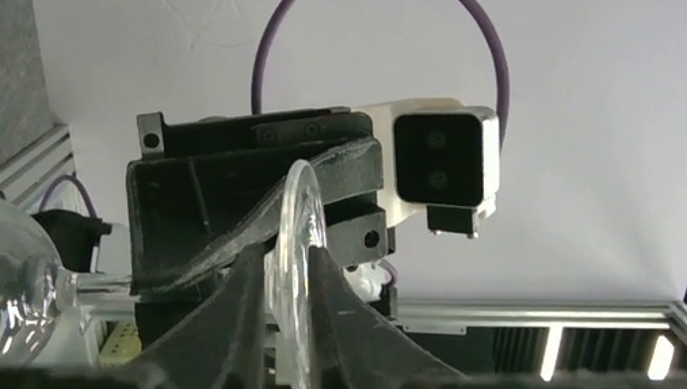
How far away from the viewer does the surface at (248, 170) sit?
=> 225 millimetres
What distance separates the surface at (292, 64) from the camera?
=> 773 millimetres
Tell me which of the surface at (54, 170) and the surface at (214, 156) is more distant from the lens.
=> the surface at (54, 170)
